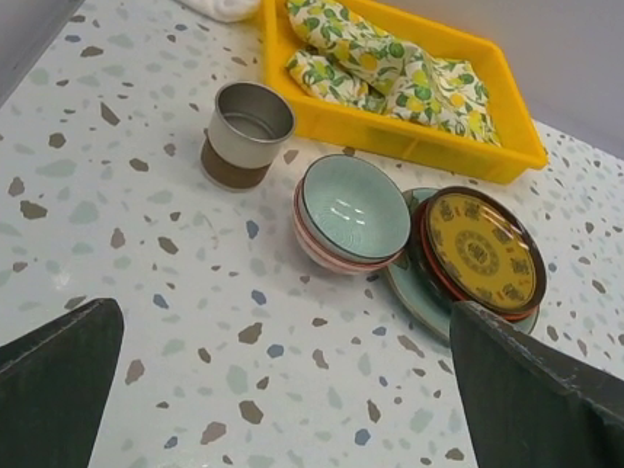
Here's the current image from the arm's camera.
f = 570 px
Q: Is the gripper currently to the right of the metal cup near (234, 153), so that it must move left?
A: Yes.
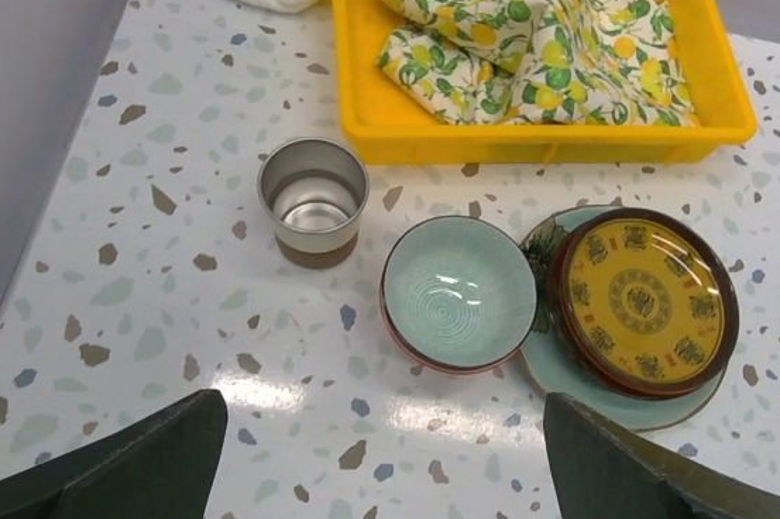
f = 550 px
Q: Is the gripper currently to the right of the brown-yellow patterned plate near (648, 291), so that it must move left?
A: No.
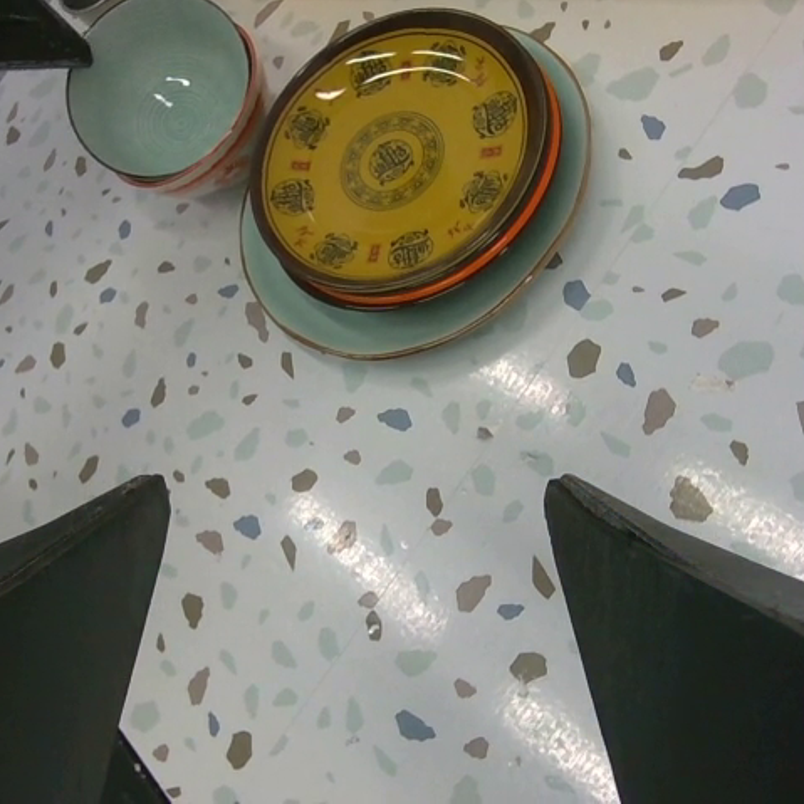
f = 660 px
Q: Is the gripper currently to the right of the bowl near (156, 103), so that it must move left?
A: Yes.
